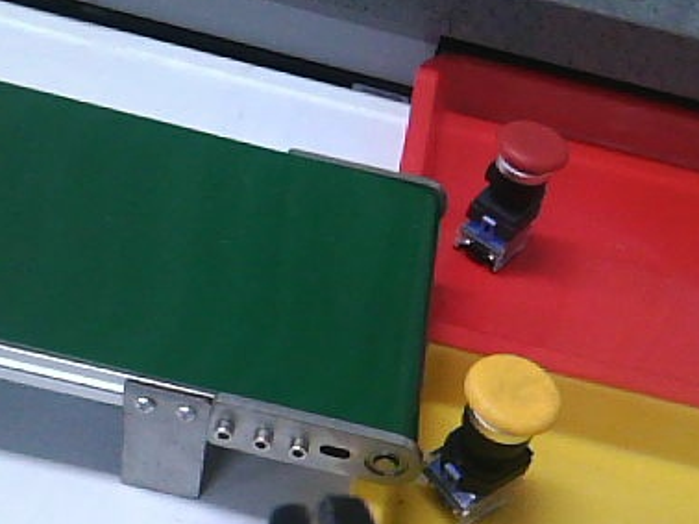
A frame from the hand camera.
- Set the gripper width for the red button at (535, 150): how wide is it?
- 3.7 centimetres
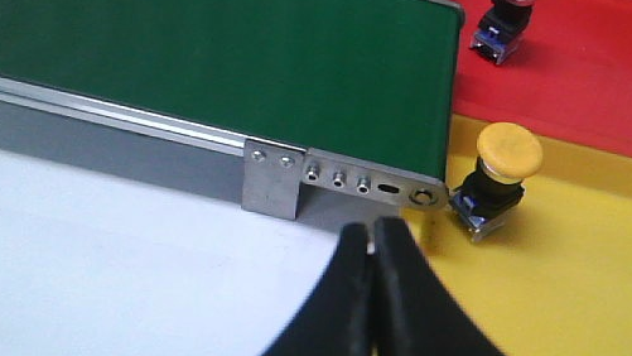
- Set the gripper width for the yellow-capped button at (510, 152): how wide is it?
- 3.6 centimetres
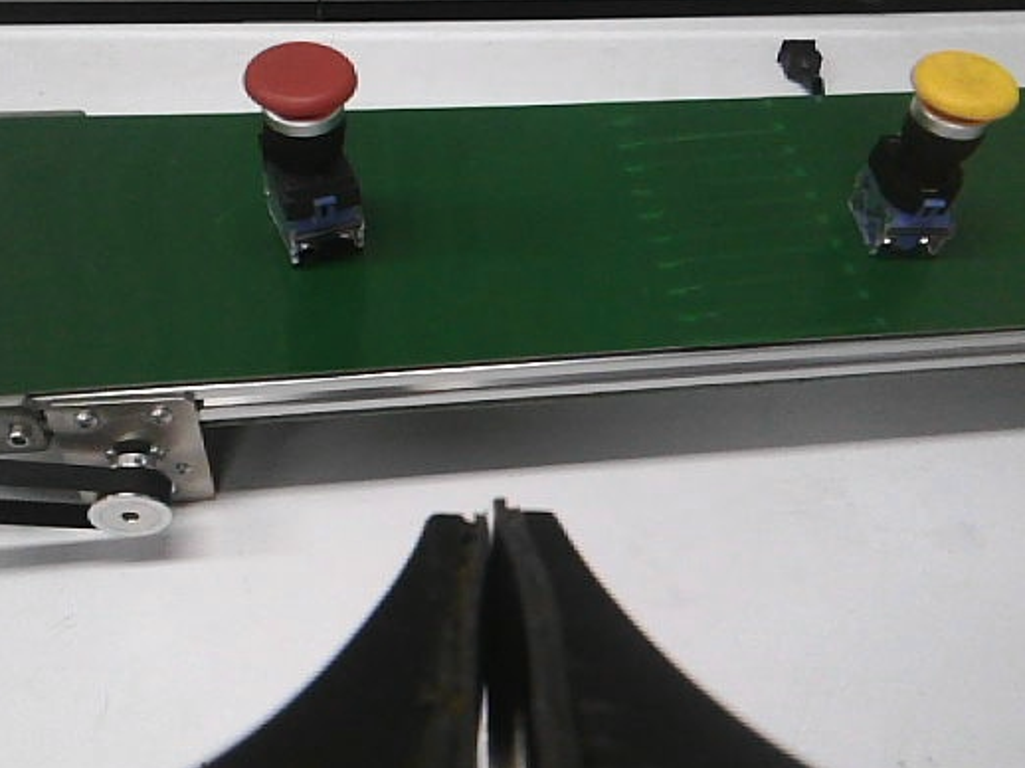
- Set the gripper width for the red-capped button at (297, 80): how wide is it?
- 3.7 centimetres
